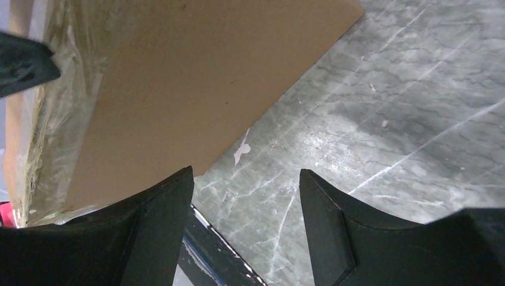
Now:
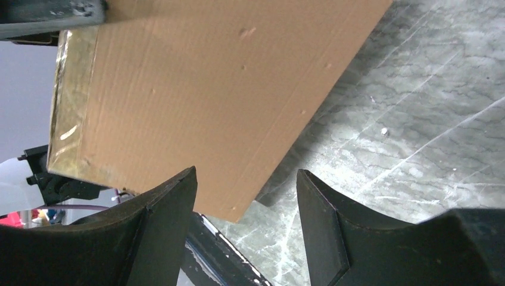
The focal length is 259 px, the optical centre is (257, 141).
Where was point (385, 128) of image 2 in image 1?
[386, 121]
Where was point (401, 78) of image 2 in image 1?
[406, 65]
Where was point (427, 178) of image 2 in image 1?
[431, 177]
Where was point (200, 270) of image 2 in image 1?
[193, 262]
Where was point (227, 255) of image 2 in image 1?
[219, 249]
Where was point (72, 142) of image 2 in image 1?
moved
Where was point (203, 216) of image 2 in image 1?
[195, 208]
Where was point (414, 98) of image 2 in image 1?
[419, 87]
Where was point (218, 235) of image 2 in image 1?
[210, 228]
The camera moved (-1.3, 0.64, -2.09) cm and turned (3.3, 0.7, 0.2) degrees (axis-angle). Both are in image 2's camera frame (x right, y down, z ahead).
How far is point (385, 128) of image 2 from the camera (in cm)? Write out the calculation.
In image 1: (386, 121)
Lens distortion: small
Without the rotation = (386, 121) rotated by (-3.3, -0.7, -0.2) degrees = (382, 136)
Parallax in y = 136 - 128 = 8 px, too small to triangulate
Depth ≈ 21.8 cm
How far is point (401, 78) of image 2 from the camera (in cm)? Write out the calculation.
In image 1: (406, 65)
Lens distortion: small
Without the rotation = (406, 65) rotated by (-3.3, -0.7, -0.2) degrees = (399, 81)
Parallax in y = 81 - 78 = 3 px, too small to triangulate
Depth ≈ 20.6 cm
